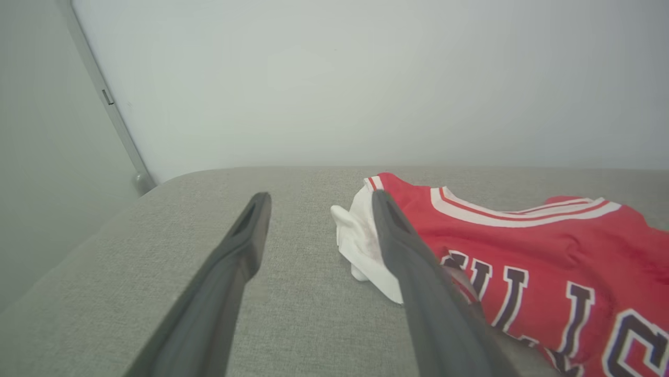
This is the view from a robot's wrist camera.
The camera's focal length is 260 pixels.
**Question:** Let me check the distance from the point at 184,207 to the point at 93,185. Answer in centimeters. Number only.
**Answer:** 43.4

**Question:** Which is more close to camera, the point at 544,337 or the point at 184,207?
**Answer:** point at 544,337

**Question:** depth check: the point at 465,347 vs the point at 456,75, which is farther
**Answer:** point at 456,75

